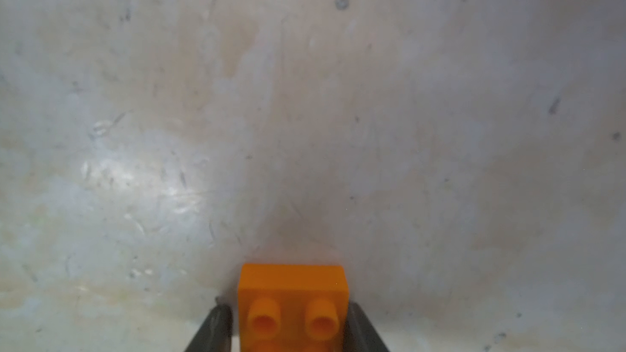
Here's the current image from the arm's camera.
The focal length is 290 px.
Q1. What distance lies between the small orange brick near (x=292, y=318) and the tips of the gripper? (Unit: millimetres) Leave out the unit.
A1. 16

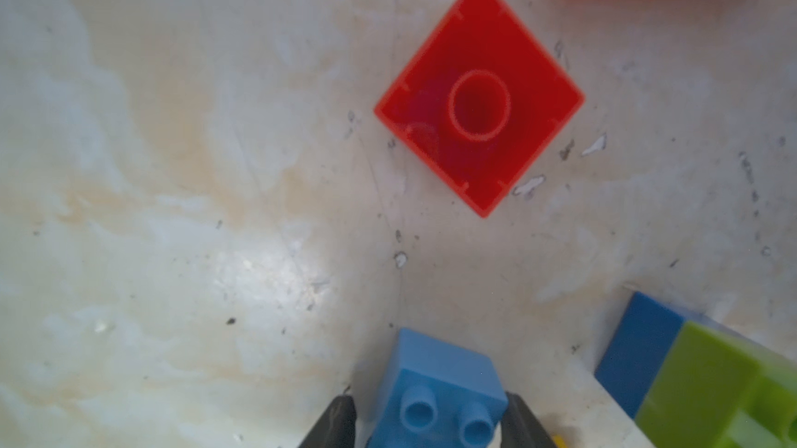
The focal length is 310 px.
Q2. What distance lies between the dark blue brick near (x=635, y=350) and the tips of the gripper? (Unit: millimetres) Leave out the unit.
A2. 64

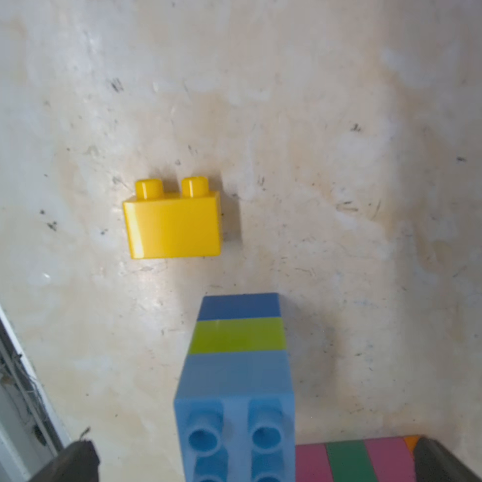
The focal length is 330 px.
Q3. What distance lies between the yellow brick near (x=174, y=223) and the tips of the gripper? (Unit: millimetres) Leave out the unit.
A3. 70

